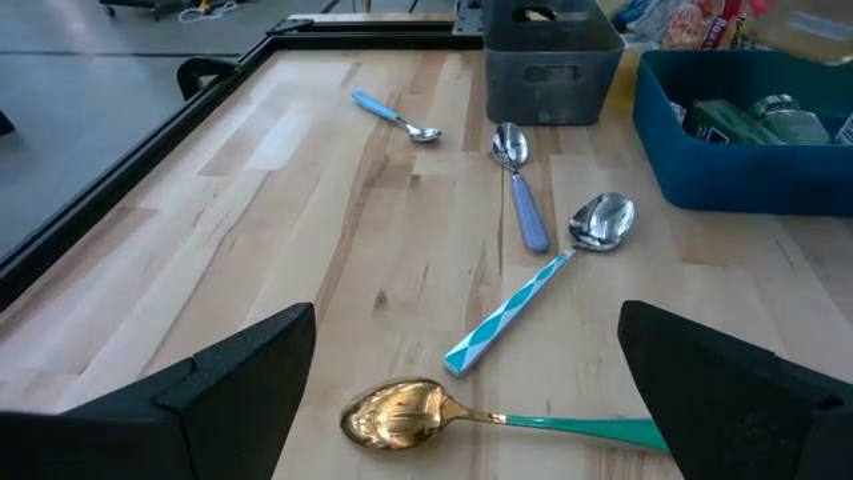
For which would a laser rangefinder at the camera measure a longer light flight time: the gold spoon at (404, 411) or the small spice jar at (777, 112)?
the small spice jar
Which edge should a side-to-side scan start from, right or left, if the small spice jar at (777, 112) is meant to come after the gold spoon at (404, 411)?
left
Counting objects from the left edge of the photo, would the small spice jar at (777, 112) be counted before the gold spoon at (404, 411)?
no
